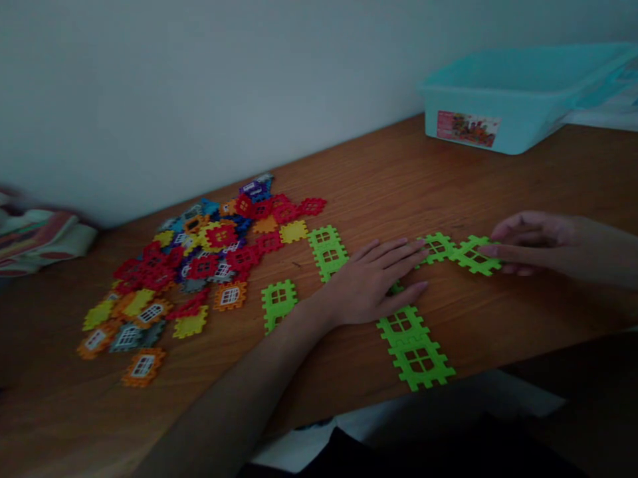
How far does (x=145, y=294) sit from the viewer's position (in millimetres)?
408

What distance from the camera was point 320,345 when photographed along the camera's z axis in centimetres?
25.1

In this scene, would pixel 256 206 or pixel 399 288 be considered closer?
pixel 399 288

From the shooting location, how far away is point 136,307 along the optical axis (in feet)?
1.315

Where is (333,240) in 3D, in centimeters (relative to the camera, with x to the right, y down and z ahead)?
(2.6, 0.2, 33.9)

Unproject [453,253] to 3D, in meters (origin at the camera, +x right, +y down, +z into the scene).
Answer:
(0.164, 0.024, 0.233)

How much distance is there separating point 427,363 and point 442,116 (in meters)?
0.493

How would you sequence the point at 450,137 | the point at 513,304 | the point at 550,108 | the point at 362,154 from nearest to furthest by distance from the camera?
1. the point at 513,304
2. the point at 550,108
3. the point at 450,137
4. the point at 362,154

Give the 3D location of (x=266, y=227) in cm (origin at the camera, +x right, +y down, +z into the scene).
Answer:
(-9.9, -3.2, 41.5)

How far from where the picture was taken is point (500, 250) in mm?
189

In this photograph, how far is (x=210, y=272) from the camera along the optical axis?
0.387 meters

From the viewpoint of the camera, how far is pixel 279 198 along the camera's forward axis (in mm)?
451

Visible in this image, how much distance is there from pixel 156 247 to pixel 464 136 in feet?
2.231

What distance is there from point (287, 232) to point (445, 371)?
323 mm

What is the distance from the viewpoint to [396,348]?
0.721 feet

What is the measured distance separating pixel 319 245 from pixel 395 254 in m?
0.129

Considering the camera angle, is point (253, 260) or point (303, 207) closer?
point (253, 260)

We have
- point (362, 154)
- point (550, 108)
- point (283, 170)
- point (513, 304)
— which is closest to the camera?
point (513, 304)

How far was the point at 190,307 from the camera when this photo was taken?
0.366m

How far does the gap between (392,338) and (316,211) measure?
0.948ft

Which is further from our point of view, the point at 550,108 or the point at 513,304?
the point at 550,108

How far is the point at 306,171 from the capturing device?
1.644ft

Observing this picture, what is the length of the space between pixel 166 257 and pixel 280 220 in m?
0.251
